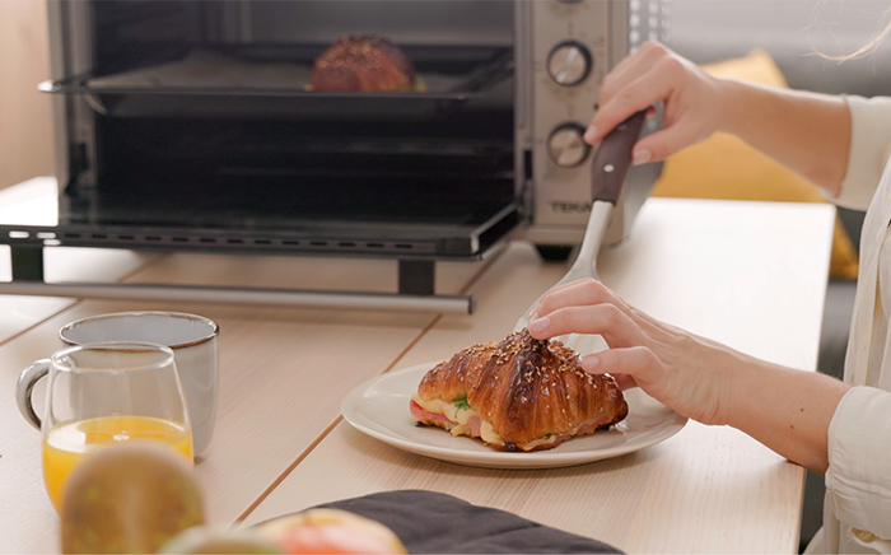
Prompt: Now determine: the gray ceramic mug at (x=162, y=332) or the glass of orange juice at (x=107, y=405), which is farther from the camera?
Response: Farther: the gray ceramic mug

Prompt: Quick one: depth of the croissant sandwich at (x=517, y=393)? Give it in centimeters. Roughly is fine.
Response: 100cm.

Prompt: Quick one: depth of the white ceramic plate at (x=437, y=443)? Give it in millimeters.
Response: Close to 1016mm.

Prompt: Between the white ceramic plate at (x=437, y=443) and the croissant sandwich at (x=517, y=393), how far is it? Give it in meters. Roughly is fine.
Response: The distance is about 0.06m.

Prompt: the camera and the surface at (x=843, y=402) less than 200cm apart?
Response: Yes

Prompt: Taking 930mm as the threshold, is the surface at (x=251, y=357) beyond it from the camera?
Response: Yes

